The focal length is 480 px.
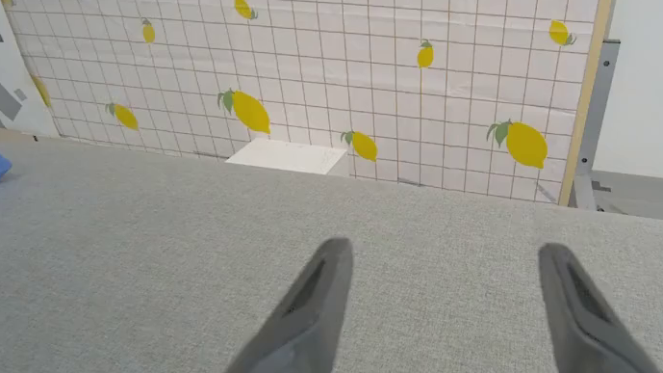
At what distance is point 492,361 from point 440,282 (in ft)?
0.247

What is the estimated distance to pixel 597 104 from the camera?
93.4 cm

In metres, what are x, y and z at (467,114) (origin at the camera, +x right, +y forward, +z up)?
(0.262, 0.896, 0.140)

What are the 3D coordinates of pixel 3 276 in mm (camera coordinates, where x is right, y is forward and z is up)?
(-230, 381, -65)

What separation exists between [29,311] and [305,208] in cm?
20.3

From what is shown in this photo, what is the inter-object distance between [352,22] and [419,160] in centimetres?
29.8

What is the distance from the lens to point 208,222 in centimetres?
42.3

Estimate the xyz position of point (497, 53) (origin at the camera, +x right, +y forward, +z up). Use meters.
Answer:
(0.296, 0.819, 0.238)

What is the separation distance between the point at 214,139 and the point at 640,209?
101.6 centimetres

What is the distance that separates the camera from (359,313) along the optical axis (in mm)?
305

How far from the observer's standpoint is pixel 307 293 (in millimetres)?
94

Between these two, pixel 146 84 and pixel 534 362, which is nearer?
pixel 534 362

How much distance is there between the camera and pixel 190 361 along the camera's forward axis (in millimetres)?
289

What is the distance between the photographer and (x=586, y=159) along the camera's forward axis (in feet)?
3.295

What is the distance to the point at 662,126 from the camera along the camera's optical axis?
91.4 centimetres

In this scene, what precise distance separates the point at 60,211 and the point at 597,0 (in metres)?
0.777

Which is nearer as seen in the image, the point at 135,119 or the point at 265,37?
the point at 265,37

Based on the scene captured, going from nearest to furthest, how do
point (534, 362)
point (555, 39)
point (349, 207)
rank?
point (534, 362) < point (349, 207) < point (555, 39)

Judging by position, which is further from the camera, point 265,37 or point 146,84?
point 146,84

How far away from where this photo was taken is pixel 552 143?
2.786 feet

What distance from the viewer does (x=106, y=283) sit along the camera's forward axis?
361 mm

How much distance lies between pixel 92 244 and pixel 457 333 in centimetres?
28.9

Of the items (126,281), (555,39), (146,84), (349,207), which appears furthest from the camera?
(146,84)
